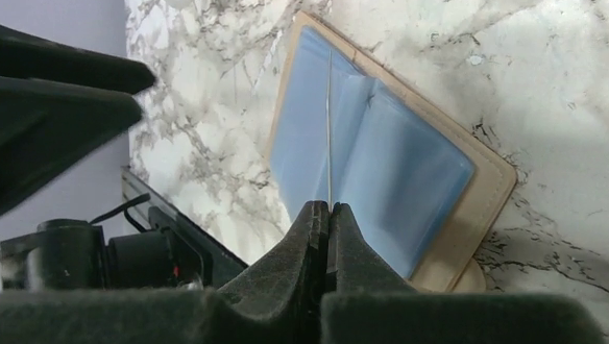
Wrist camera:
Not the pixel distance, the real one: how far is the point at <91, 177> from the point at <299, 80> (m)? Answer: 0.588 meters
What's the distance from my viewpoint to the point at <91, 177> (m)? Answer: 0.732 meters
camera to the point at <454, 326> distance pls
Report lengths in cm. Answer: 3.1 centimeters
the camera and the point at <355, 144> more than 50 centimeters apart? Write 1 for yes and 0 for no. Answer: 0
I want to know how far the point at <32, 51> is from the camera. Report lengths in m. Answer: 0.215 meters
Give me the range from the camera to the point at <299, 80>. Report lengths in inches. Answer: 9.7 inches
